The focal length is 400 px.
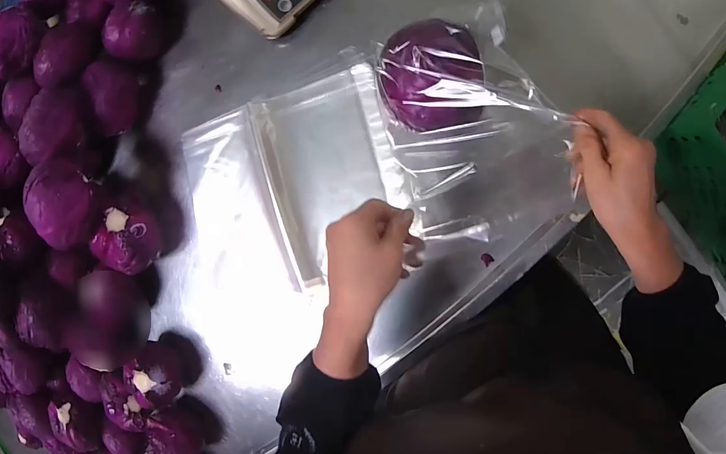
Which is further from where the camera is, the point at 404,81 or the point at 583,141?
the point at 404,81

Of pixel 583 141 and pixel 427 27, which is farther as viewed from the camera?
pixel 427 27

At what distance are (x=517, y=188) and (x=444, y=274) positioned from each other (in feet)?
0.547

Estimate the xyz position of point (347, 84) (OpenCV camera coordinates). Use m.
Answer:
(-0.025, -0.193, 0.517)

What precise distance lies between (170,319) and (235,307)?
16.7cm

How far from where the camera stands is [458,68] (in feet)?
1.186

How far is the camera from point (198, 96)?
584 millimetres

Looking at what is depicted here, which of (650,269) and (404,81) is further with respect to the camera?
(404,81)

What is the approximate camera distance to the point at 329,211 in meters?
0.534

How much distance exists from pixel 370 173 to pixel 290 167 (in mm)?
111

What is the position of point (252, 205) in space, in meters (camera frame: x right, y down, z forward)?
(-0.162, -0.028, 0.564)

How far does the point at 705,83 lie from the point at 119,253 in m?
0.907

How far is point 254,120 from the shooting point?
20.69 inches

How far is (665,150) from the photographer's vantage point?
1.558ft

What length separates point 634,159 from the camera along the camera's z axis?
0.866 feet

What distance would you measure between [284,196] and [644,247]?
1.427ft

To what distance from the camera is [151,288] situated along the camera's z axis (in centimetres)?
66.7

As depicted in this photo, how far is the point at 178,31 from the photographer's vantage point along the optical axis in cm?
58.1

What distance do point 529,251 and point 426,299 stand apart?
15.3 cm

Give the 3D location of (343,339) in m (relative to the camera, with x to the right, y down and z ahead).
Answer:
(-0.019, 0.097, 0.334)

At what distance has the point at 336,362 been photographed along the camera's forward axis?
33.5 cm
